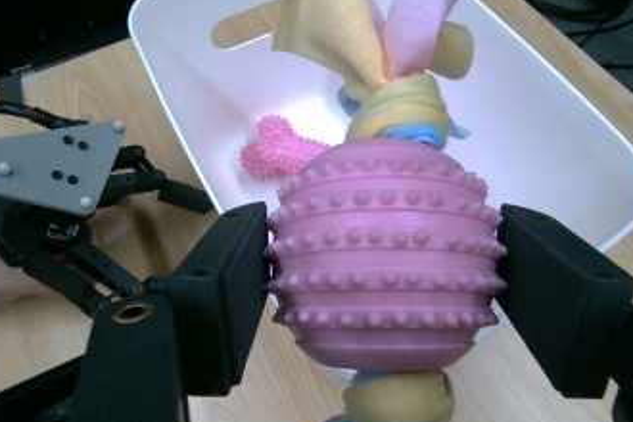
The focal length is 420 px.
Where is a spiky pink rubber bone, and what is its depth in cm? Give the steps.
Location: (277, 154)
Endpoints: (266, 178), (294, 133)
Apparent size = sqrt((294 - 266)**2 + (178 - 133)**2) = 53 px
Real size ~ 4.4 cm
Distance from the camera = focal length * real size / apparent size = 420 * 4.4 / 53 = 34.9 cm
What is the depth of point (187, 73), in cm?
28.6
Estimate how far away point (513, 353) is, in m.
0.296
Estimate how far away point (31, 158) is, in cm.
20.1
